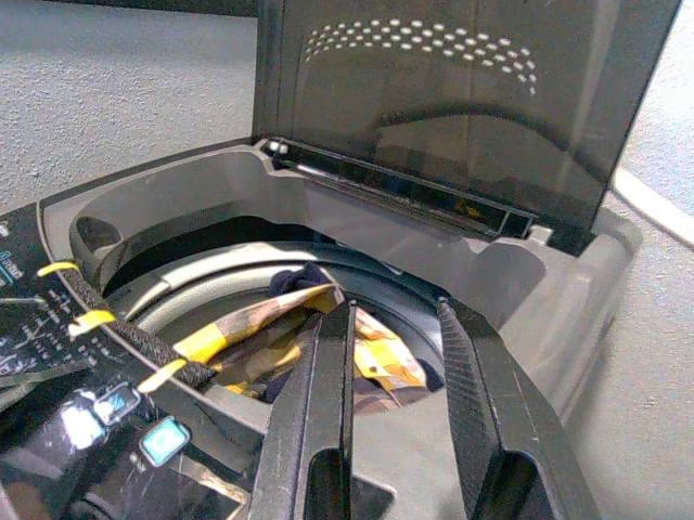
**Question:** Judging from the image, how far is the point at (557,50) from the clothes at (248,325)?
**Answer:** about 38.5 cm

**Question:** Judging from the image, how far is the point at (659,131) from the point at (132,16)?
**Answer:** about 60.6 cm

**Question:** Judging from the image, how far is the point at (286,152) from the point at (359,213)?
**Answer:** about 12.9 cm

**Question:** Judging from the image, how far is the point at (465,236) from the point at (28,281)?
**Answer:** about 35.0 cm

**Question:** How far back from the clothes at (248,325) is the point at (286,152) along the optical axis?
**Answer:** about 7.3 cm

